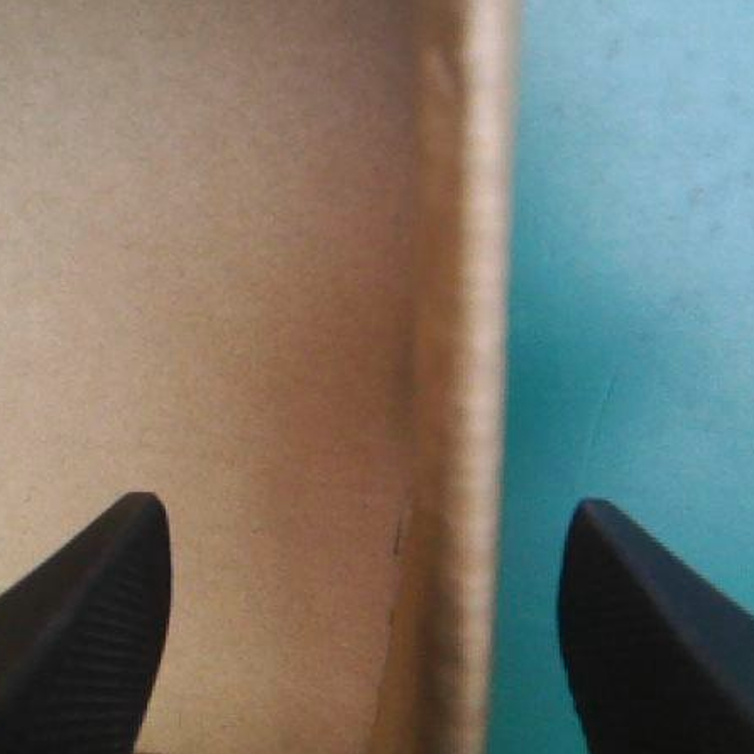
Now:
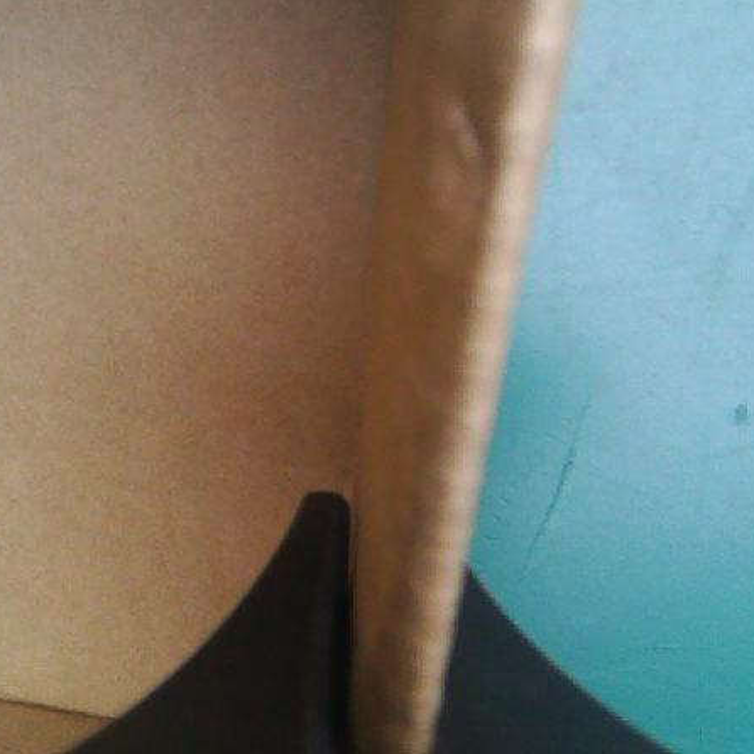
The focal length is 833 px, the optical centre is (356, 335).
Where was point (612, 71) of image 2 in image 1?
[662, 309]
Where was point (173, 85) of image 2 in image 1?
[210, 335]
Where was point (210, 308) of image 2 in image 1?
[259, 542]
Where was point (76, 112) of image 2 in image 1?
[120, 363]
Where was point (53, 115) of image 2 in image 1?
[98, 367]
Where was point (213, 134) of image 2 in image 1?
[252, 380]
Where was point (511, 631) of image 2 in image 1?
on the gripper
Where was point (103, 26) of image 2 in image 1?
[140, 282]
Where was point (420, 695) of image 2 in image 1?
on the gripper
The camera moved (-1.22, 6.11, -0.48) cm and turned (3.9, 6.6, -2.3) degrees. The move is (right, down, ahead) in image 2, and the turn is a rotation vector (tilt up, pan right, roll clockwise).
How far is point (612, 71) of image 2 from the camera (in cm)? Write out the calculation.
In image 1: (662, 309)
Lens distortion: small
Corrected for the turn = (662, 309) rotated by (-3.9, -6.6, 2.3) degrees = (557, 376)
Parallax in y = 376 − 71 = 305 px
Pixels from centre = 376 − 335 = 41 px
Depth = (focal length × move down − pixels from centre × move ahead) / parallax = (833 × 6.11 − 41 × (-0.48)) / 305 = (5089.63 − (-19.68)) / 305 = 5109.31 / 305 = 16.8 cm
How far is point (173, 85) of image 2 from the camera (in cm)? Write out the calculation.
In image 1: (210, 335)
Lens distortion: small
Corrected for the turn = (210, 335) rotated by (-3.9, -6.6, 2.3) degrees = (107, 385)
Parallax in y = 385 − 85 = 300 px
Pixels from centre = 385 − 335 = 50 px
Depth = (focal length × move down − pixels from centre × move ahead) / parallax = (833 × 6.11 − 50 × (-0.48)) / 300 = (5089.63 − (-24)) / 300 = 5113.63 / 300 = 17.0 cm
